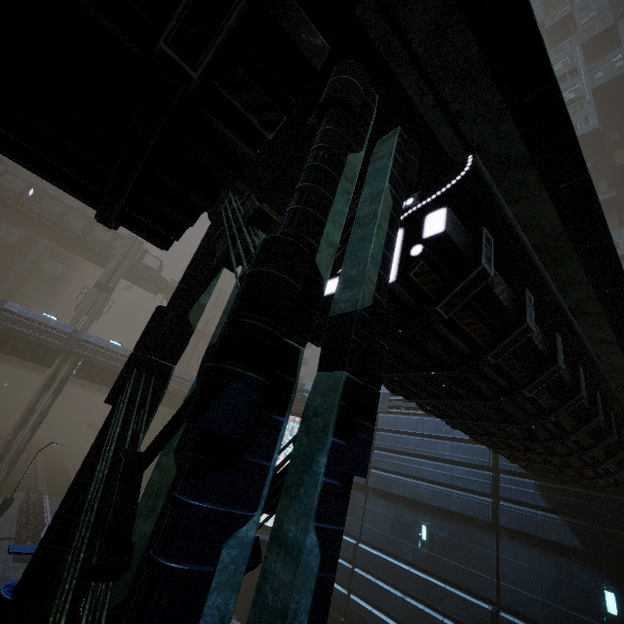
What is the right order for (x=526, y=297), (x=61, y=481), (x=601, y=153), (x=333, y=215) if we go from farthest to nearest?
(x=61, y=481) > (x=601, y=153) > (x=526, y=297) > (x=333, y=215)

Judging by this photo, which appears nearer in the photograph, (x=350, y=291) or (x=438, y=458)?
(x=350, y=291)

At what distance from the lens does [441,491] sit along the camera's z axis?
13062mm

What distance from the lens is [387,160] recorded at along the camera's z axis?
3.37 meters

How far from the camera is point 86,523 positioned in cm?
232

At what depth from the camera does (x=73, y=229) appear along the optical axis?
41125 mm

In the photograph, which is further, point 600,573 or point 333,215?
point 600,573

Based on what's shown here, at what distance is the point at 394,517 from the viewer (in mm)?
14141

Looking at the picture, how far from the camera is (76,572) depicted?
1987 millimetres

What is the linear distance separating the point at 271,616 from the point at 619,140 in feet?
145

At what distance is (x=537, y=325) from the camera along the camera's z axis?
5.04 meters

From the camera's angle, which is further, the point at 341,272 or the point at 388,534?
the point at 388,534

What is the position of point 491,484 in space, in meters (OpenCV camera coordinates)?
(6.88, 6.58, 11.93)

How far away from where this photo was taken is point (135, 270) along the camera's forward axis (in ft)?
148

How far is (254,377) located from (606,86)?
4673cm

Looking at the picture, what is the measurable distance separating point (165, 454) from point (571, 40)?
60030 mm

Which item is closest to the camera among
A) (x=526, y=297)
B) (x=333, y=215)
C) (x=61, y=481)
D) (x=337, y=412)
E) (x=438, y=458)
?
(x=337, y=412)

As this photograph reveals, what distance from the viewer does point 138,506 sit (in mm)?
3703

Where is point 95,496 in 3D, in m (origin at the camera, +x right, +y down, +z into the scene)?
(-1.72, 1.46, 2.47)

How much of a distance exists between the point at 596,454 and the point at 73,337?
3553cm

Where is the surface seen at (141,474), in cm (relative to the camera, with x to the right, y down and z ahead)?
(-130, 124, 239)

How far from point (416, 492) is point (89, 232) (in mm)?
48606

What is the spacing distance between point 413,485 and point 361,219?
14.5 metres
